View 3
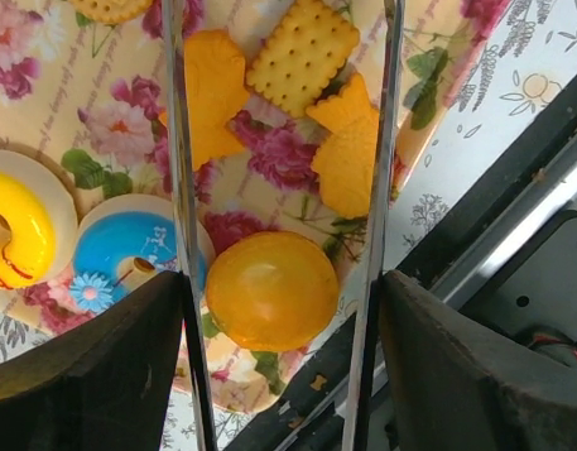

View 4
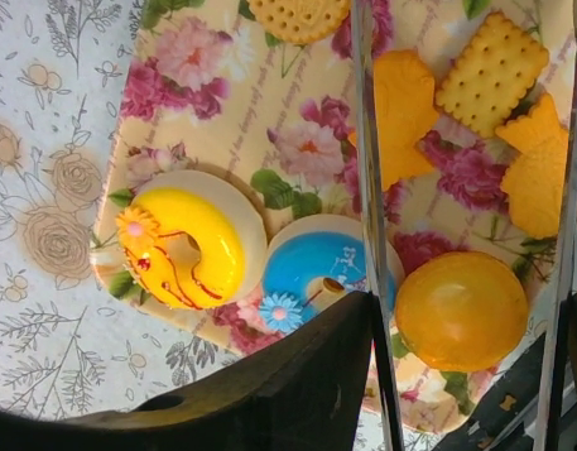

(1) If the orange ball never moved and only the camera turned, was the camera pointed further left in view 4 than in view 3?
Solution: yes
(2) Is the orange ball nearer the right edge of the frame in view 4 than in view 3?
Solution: yes
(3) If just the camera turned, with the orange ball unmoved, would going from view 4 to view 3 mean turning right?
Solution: yes
